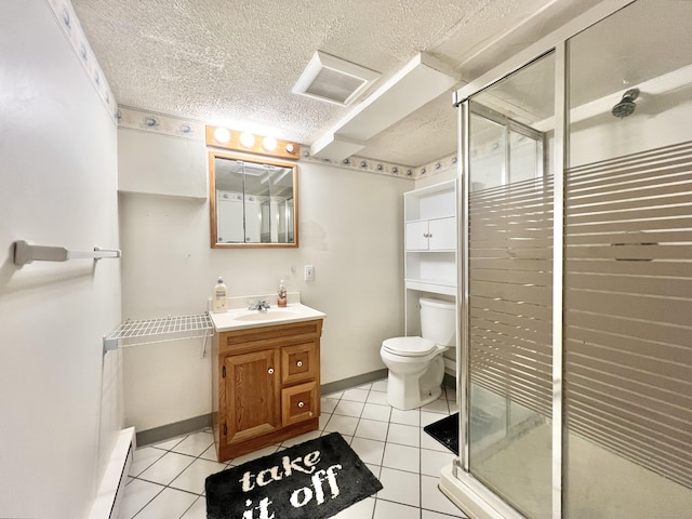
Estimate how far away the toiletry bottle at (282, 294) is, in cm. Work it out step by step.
Edge pixels: (282, 279), (282, 307)
Real span ≈ 21.5 cm
Span in pixels = 307 - 279 = 28 px
Focal length ≈ 280 px
Depth = focal length * real span / span in pixels = 280 * 21.5 / 28 = 215.0 cm
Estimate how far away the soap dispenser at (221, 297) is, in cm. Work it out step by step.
Edge pixels: (220, 277), (219, 312)
Real span ≈ 24.9 cm
Span in pixels = sqrt((220 - 219)^2 + (312 - 277)^2) = 35 px
Depth = focal length * real span / span in pixels = 280 * 24.9 / 35 = 199.2 cm
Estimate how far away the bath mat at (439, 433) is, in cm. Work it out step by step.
Edge pixels: (458, 412), (458, 455)
Real span ≈ 29.4 cm
Span in pixels = 455 - 412 = 43 px
Depth = focal length * real span / span in pixels = 280 * 29.4 / 43 = 191.4 cm
